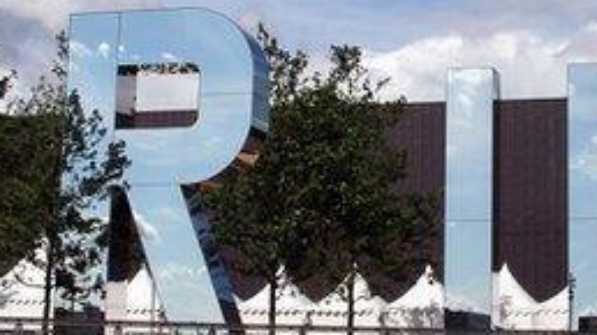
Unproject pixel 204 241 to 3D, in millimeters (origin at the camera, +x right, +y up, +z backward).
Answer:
(-2474, -1957, -37073)

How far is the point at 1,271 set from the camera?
51003 mm

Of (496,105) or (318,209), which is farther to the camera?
(496,105)

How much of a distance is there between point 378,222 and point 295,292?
9.68 meters

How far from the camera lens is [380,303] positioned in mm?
60003

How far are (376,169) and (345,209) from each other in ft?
6.37

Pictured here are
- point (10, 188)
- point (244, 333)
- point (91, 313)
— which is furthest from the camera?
point (91, 313)

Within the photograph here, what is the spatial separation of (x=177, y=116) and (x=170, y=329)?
26.5 m

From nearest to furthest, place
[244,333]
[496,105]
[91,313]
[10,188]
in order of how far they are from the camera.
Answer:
[244,333], [10,188], [91,313], [496,105]

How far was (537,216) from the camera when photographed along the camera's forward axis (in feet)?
214

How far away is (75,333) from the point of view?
33.5 meters

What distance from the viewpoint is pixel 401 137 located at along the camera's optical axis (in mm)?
66595

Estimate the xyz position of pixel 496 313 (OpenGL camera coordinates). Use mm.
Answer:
(8874, -6540, -62735)

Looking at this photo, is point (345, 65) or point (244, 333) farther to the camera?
point (345, 65)

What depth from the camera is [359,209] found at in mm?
42340

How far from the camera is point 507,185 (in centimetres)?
6587

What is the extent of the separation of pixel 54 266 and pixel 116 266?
12.6ft

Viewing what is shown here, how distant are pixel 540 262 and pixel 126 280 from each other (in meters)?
29.5

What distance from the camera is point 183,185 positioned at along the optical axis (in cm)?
3726

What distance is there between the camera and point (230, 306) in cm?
3648

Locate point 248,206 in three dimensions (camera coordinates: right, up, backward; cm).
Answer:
(-151, -120, -4257)

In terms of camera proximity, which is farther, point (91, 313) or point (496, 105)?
point (496, 105)

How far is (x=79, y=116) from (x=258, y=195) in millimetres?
6187
